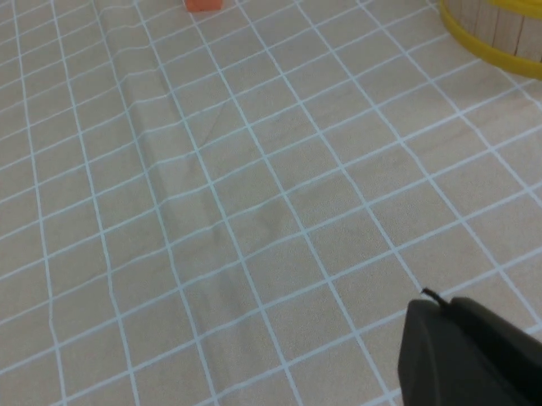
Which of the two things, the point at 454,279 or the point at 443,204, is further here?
the point at 443,204

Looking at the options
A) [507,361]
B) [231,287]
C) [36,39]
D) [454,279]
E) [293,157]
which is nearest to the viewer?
[507,361]

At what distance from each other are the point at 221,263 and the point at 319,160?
11.0 centimetres

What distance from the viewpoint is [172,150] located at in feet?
1.417

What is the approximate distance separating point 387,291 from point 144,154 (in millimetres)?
235

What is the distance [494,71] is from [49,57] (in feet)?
1.445

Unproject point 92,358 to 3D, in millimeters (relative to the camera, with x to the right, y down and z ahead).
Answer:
(-122, 106, 341)

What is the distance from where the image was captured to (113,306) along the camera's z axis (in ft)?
1.179

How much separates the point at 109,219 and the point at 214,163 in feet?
0.316

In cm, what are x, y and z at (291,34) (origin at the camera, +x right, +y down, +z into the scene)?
(1.8, -15.8, 48.2)

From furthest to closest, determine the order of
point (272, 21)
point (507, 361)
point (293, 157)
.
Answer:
point (272, 21), point (293, 157), point (507, 361)

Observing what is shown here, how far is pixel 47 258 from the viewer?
0.397 meters

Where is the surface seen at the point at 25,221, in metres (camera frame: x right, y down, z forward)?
(-0.208, 0.016, 0.423)

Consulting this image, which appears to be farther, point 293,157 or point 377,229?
point 293,157

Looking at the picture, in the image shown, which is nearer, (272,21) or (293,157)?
(293,157)

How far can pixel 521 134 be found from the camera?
37.1cm

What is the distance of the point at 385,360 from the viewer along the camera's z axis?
0.303 m

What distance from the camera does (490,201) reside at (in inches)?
13.68

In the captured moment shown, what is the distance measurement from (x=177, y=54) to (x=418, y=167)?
0.265 metres

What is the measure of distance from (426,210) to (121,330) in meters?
0.225

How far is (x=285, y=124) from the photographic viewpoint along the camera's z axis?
42.2cm

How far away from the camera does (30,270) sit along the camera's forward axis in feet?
1.289

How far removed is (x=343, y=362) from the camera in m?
0.307
